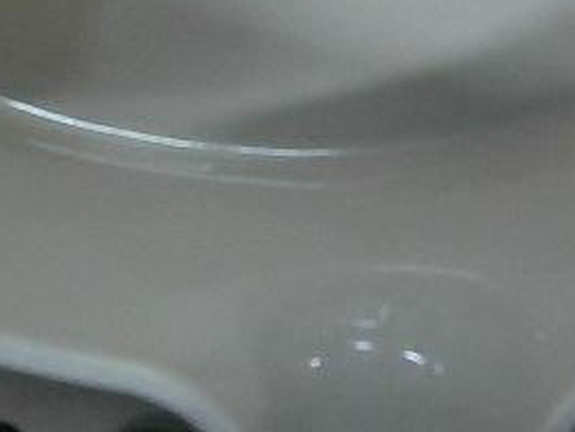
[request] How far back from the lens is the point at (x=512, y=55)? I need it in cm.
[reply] 16.3 centimetres, roughly.
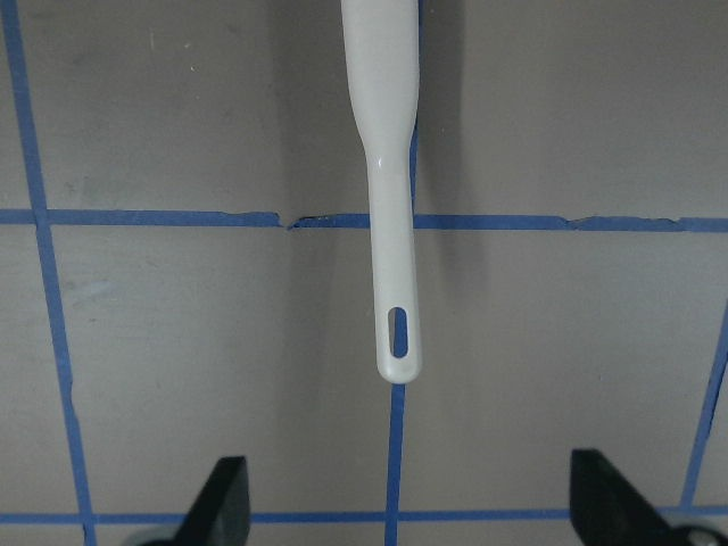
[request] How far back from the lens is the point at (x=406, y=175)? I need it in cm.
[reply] 28.5 centimetres, roughly.
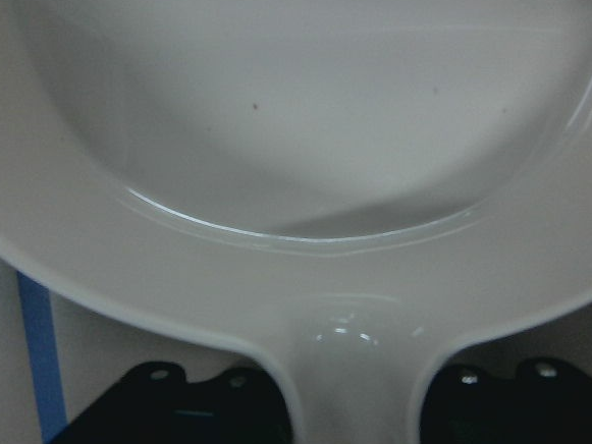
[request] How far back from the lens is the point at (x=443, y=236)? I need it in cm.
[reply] 16.4 centimetres, roughly.
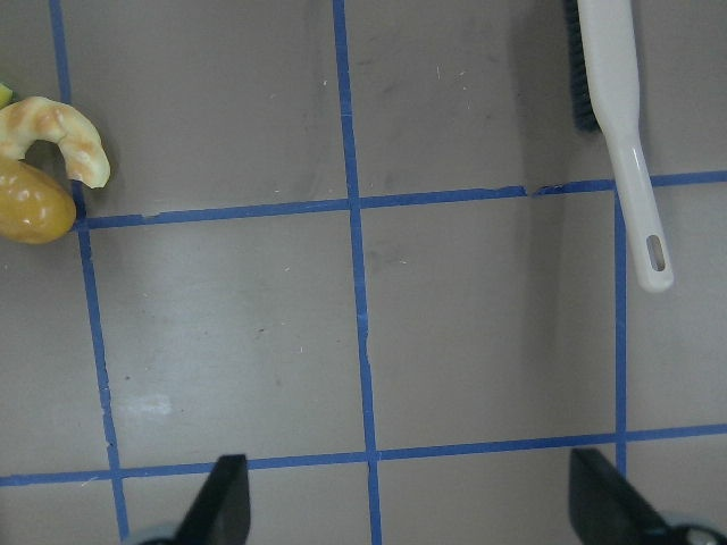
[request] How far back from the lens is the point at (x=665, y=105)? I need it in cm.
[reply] 46.2 centimetres, roughly.
